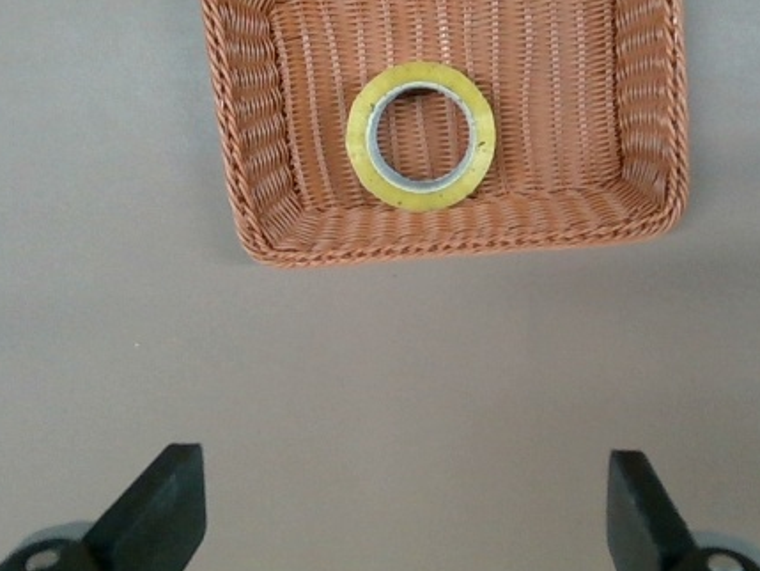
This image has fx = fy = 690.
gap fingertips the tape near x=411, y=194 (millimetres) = 374
